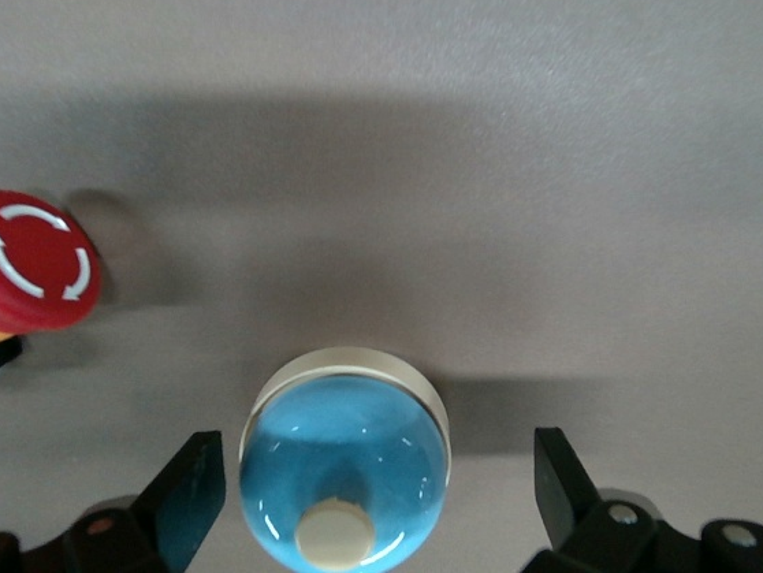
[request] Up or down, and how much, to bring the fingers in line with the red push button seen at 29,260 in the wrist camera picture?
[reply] 6.0 centimetres up
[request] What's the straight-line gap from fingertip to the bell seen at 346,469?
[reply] around 3.1 centimetres
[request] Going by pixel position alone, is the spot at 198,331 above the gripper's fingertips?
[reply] yes
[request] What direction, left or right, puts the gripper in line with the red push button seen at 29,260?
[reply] left
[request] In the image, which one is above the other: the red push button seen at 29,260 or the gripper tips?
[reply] the red push button seen at 29,260
